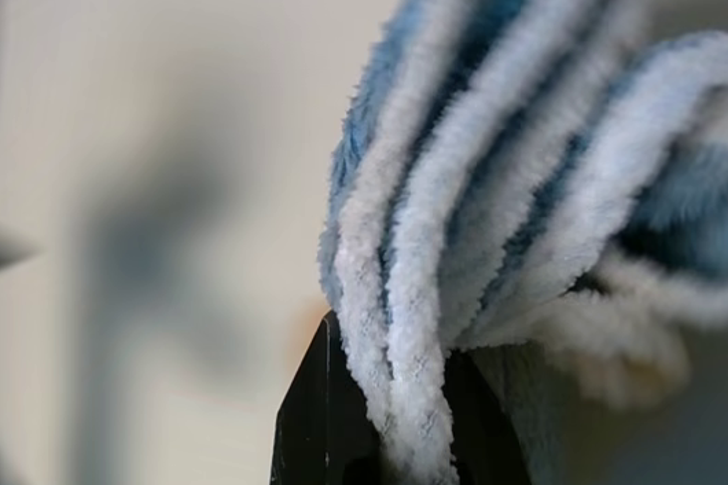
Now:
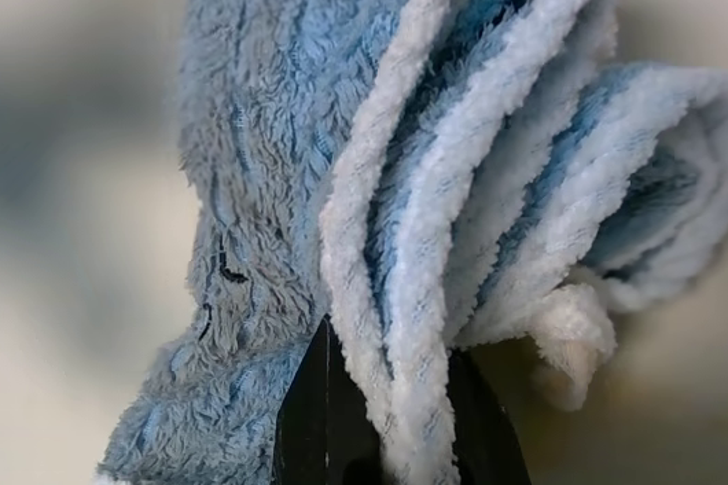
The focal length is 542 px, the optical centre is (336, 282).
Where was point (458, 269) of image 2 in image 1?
moved
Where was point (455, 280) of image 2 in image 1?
moved
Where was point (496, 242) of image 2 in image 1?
moved
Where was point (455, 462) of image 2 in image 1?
on the gripper
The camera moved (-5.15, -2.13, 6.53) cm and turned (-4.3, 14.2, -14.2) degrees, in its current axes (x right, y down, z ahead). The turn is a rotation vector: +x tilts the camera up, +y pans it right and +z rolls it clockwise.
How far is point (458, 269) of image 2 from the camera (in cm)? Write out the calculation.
Same point in image 1: it moved, so can't triangulate
Estimated depth ≈ 9.7 cm
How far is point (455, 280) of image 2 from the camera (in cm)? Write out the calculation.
Same point in image 1: it moved, so can't triangulate
Estimated depth ≈ 9.8 cm
